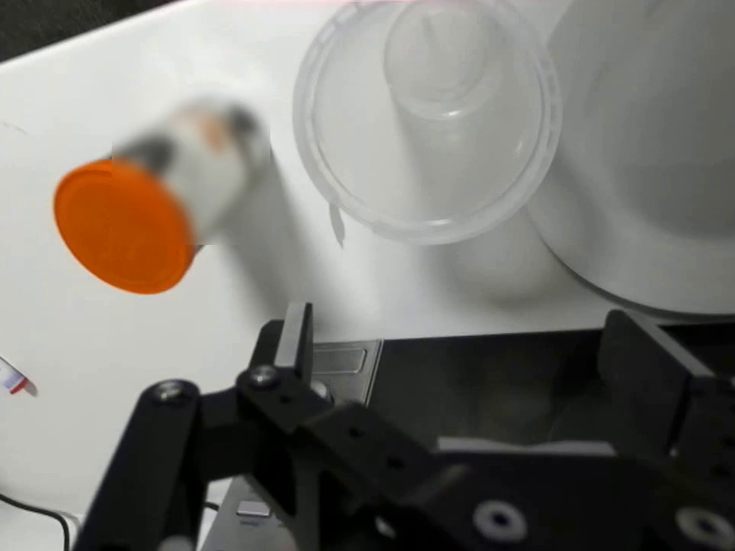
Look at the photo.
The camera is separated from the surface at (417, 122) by 33.8 cm.
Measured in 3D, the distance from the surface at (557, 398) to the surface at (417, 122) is 20.2 cm.
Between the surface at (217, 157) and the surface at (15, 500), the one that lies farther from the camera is the surface at (15, 500).
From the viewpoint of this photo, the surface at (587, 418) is 33.8 cm away.
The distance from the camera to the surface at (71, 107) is 37.9 cm.
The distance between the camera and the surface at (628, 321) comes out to 15.6 cm.
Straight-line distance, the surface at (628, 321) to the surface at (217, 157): 23.5 cm.
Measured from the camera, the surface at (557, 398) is 35.4 cm away.
